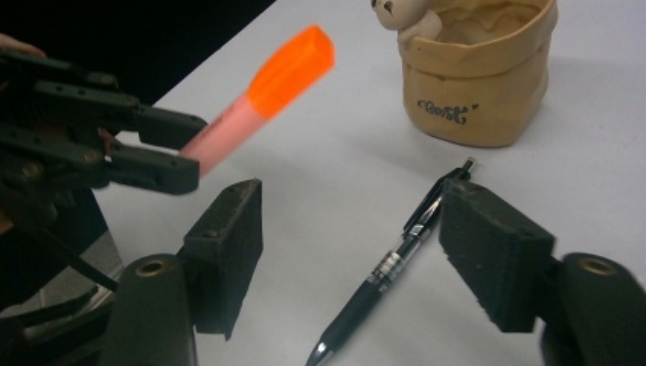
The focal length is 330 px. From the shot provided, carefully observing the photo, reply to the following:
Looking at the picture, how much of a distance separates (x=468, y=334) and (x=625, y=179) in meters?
0.111

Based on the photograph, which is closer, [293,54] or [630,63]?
[293,54]

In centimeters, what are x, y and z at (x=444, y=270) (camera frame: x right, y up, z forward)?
(6.4, -4.6, 17.3)

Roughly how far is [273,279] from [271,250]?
0.022m

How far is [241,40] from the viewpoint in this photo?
1.577ft

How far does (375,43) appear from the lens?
33.3cm

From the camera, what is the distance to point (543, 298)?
6.8 centimetres

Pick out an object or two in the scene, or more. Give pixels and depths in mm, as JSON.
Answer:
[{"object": "black ballpoint pen", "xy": [392, 264], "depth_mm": 177}]

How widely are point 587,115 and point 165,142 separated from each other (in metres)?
0.249

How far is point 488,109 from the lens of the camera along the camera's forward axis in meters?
0.179

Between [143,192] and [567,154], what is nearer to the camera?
[567,154]

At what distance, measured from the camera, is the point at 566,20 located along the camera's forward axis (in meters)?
0.245

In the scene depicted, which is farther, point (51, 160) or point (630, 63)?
point (630, 63)

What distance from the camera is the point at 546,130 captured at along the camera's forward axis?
0.198m

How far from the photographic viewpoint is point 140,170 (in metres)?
0.160

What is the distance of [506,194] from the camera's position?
0.604 ft

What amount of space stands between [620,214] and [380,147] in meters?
0.139

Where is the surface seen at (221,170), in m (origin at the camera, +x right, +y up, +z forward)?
(-0.094, 0.012, 0.309)
